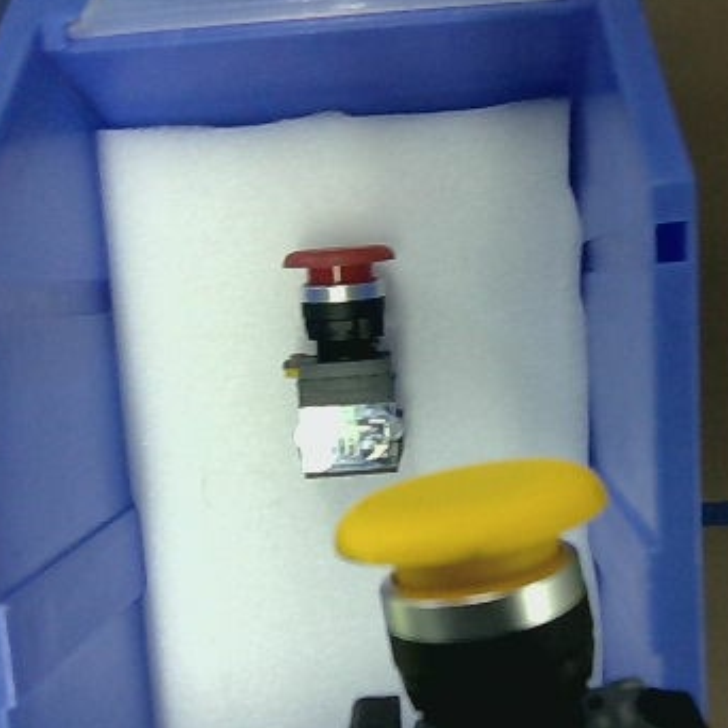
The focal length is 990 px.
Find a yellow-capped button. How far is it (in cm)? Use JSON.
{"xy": [469, 531], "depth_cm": 14.9}
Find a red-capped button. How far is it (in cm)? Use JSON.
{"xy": [348, 265], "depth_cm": 32.5}
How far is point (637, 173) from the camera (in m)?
0.27
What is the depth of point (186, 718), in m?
0.38
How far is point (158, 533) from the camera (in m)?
0.37
